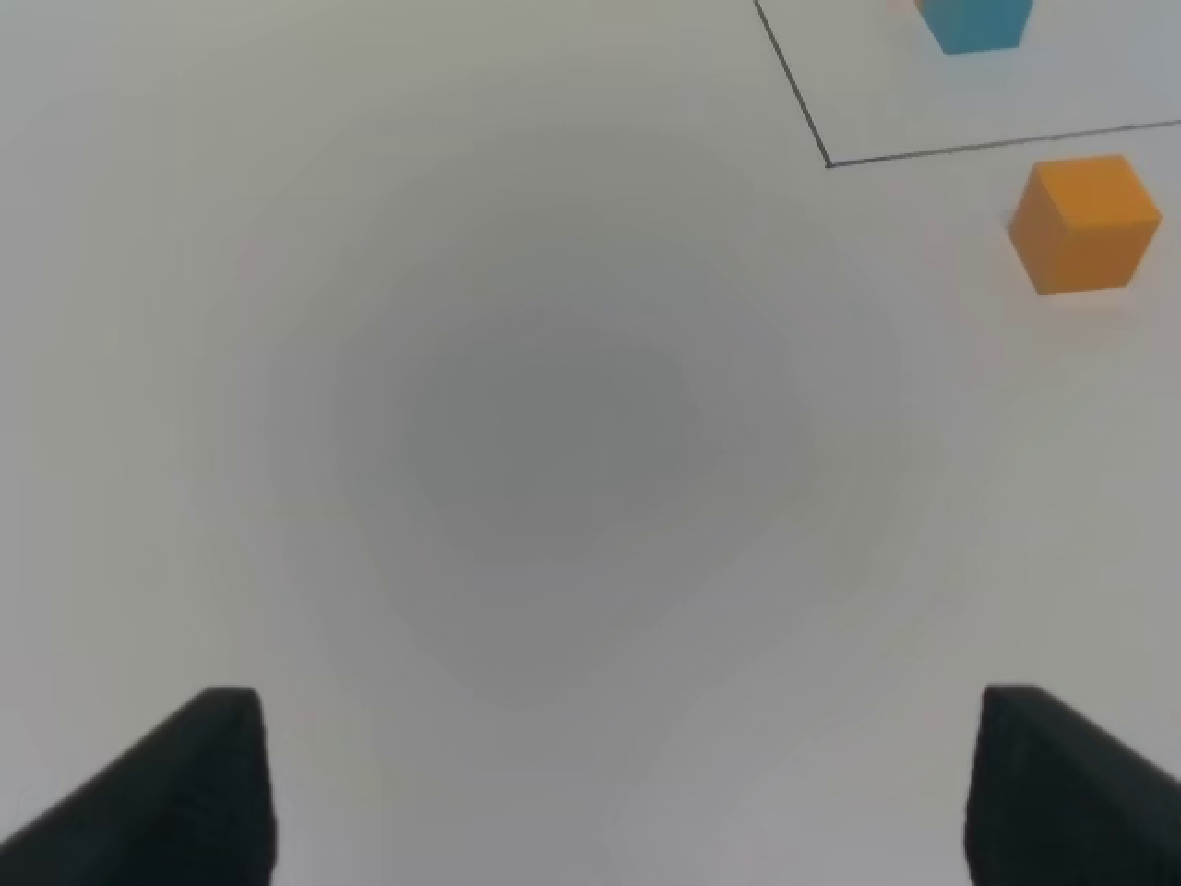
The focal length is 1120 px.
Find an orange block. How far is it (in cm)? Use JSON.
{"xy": [1089, 220], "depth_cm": 44.4}
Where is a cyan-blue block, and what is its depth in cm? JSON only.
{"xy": [973, 35], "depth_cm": 56.1}
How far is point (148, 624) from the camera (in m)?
0.383
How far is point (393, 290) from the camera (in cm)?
47.2
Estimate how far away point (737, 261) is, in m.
0.478
